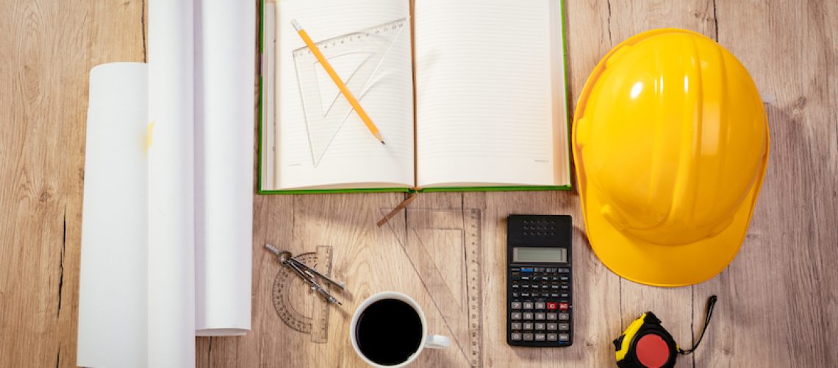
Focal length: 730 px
straight-line distance the calculator near column 539, row 280 to the yellow pencil near column 337, row 80 (centimetres): 32.5
the yellow hard hat near column 668, row 157 → the spot at column 170, row 10 length (centimetres): 54.4
camera range to the transparent triangle ruler near column 352, row 73 (centimetres): 83.0
estimated depth of the yellow pencil (centimetres): 82.5
the protractor near column 303, row 296 camera distance (centimetres): 85.1
the yellow hard hat depth value (centimetres): 74.2
the calculator camera distance (centimetres): 84.1
